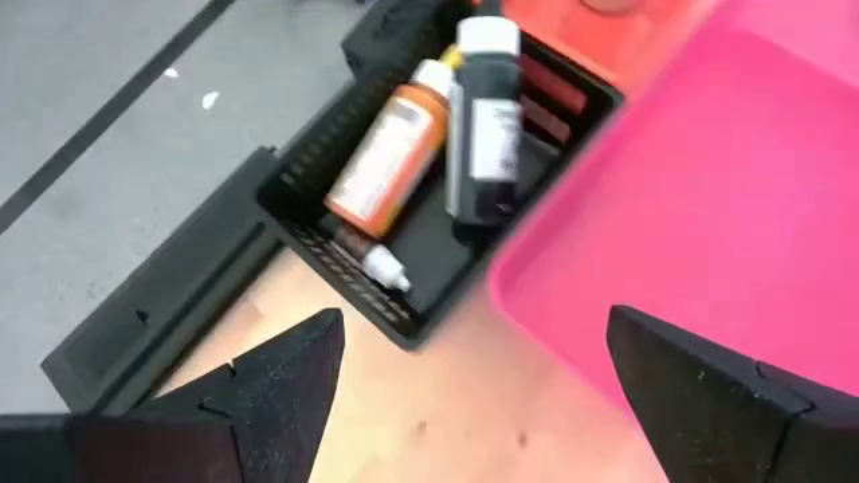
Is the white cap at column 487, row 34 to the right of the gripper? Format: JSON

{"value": true}

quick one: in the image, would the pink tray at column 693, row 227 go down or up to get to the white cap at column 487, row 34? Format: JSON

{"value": "up"}

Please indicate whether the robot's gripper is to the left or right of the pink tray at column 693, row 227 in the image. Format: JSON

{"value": "left"}

